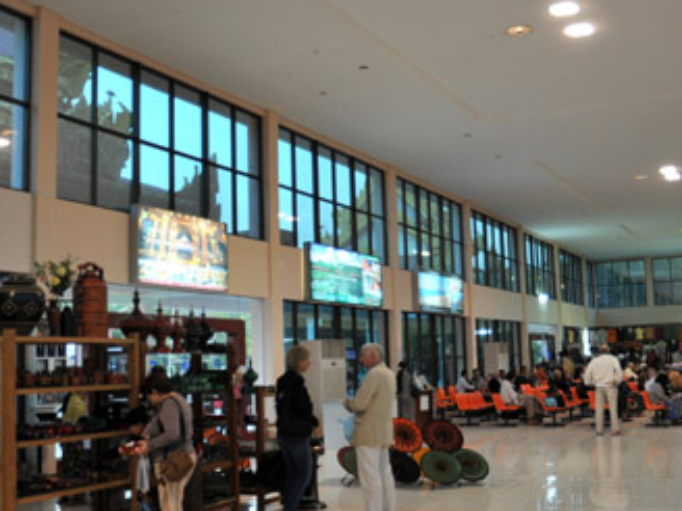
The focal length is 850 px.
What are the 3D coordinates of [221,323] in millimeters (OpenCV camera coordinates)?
(-1723, 971, 12142)

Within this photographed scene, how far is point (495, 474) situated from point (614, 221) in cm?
1883

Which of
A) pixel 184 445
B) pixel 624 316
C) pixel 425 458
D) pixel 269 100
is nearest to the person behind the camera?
pixel 184 445

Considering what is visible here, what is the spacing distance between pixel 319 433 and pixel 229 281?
4253 mm

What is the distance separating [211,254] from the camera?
40.8 feet

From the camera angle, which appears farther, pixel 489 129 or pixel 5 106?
pixel 489 129

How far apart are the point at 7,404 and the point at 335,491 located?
14.2 ft

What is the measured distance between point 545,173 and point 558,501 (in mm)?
12859

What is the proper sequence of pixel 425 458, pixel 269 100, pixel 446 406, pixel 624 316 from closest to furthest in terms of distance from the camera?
pixel 425 458
pixel 269 100
pixel 446 406
pixel 624 316

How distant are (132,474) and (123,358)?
103cm

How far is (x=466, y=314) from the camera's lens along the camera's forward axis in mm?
22672

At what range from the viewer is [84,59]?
10.9 m

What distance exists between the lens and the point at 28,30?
32.8 feet

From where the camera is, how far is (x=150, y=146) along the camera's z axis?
39.1 feet

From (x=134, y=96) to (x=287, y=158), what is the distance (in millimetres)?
4143

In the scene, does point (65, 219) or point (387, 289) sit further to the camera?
point (387, 289)

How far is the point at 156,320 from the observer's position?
719cm

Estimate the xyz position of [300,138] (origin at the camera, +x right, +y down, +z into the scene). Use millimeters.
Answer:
(-762, -2194, 15804)

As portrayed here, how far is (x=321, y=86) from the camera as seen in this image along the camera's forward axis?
13168 millimetres

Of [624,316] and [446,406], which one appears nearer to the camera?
[446,406]

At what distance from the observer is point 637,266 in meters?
37.9

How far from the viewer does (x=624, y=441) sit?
542 inches

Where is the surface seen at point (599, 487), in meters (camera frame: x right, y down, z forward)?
(2.72, 2.44, 9.01)
